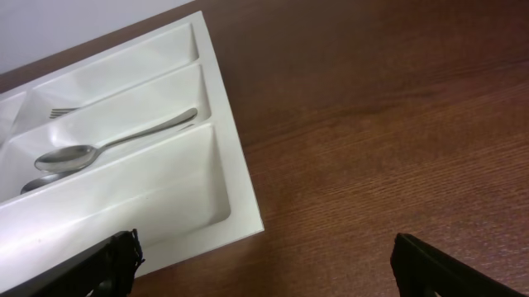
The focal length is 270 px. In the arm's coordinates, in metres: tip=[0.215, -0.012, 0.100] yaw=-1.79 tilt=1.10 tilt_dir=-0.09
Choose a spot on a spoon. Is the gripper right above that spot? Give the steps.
Spoon: pixel (70, 157)
Spot straight below the gripper: (303, 296)
Offset right in the image ≈ -0.254 m
Offset up in the image ≈ 0.147 m
Image right, in the arm's axes = (cos(yaw), sin(yaw)) = (cos(-1.79), sin(-1.79)) = (-0.217, -0.976)
Image up, in the arm's axes = (-sin(yaw), cos(yaw)) = (0.976, -0.217)
Move = offset right × image right + offset up × image up = -0.254 × (-0.217, -0.976) + 0.147 × (0.976, -0.217) = (0.199, 0.216) m
New position = tip + move = (0.215, -0.012) + (0.199, 0.216) = (0.414, 0.204) m
Distance to move = √(0.199² + 0.216²) = 0.294 m
Lined up (within 0.02 m)? 0.294 ≥ 0.02, so no
